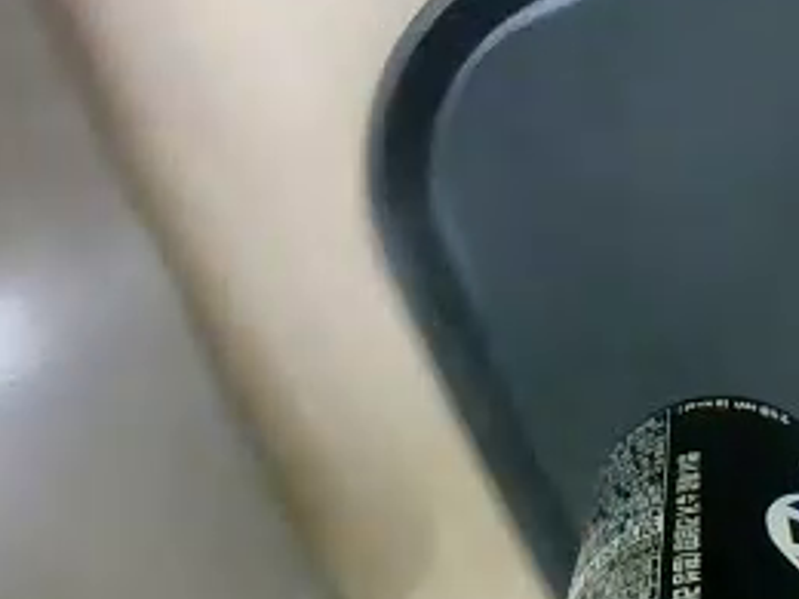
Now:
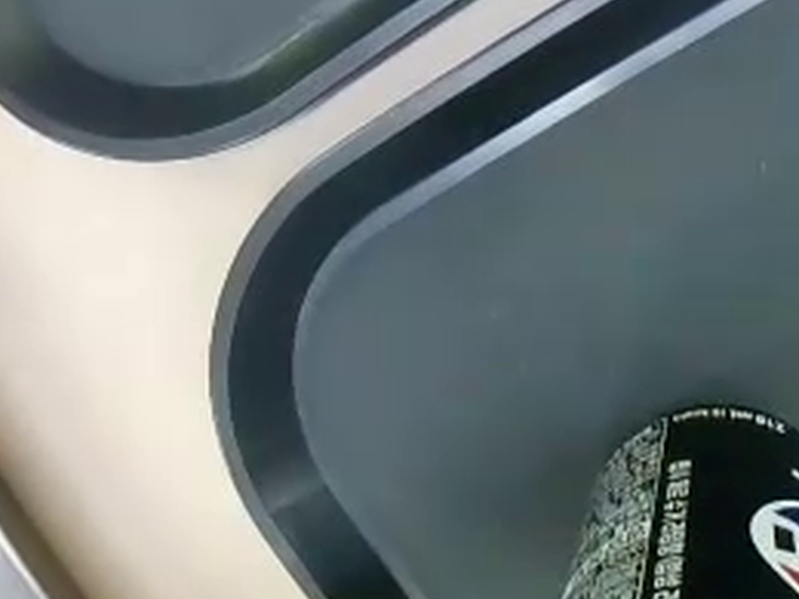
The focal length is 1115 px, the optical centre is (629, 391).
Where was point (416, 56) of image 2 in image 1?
out of view
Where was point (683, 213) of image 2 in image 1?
[788, 47]
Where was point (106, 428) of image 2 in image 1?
[254, 175]
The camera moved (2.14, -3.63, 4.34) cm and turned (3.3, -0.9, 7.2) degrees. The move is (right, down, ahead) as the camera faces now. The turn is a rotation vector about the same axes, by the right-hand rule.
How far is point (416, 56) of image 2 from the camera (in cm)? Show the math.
In image 1: out of view, so can't triangulate
Estimated depth: about 20.7 cm
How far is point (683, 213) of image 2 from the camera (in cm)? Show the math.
In image 1: (788, 47)
Lens distortion: too large to triangulate
Estimated depth: about 21.4 cm
